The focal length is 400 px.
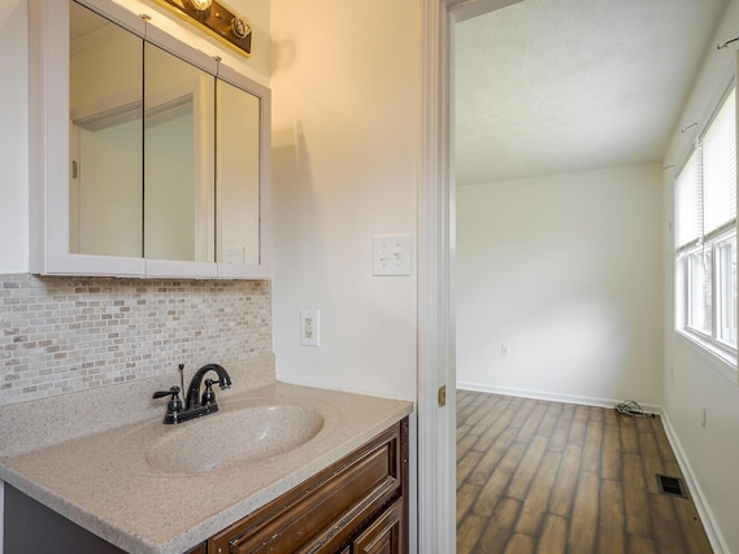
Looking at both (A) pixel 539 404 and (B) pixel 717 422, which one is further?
(A) pixel 539 404

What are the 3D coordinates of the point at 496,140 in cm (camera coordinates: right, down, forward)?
(111, -119, 352)

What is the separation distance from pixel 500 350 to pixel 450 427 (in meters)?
3.73

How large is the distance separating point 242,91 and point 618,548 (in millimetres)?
2636

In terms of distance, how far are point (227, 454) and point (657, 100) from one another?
3.35 meters

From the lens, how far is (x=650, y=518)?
2.25 meters

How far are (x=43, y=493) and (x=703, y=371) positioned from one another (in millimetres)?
3040

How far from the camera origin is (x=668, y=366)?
369cm

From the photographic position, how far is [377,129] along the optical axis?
1312mm

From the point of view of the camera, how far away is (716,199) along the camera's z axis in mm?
2265

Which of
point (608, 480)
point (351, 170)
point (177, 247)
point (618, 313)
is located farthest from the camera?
point (618, 313)

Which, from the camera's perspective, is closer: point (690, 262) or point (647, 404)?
point (690, 262)

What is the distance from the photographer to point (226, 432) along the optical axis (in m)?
1.12

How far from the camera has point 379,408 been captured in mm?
1172

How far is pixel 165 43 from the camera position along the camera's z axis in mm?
1089

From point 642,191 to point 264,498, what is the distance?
463 centimetres

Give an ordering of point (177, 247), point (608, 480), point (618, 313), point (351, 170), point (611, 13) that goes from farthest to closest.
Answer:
point (618, 313)
point (608, 480)
point (611, 13)
point (351, 170)
point (177, 247)

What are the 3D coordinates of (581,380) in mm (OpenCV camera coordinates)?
(2265, 1113, 4329)

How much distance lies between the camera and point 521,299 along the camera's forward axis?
184 inches

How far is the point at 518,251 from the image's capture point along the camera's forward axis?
4679mm

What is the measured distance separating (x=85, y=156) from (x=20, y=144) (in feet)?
0.39

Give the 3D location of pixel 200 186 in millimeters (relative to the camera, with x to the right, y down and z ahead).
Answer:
(-516, -277, 1223)

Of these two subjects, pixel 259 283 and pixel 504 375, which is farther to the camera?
pixel 504 375
